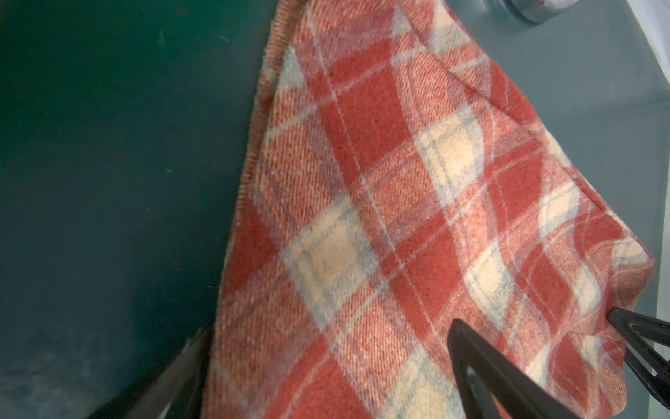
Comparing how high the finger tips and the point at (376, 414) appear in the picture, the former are higher.
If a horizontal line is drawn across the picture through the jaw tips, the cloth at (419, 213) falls above it.
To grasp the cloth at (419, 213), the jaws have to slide right.
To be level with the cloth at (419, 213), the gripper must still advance 0.06 metres.
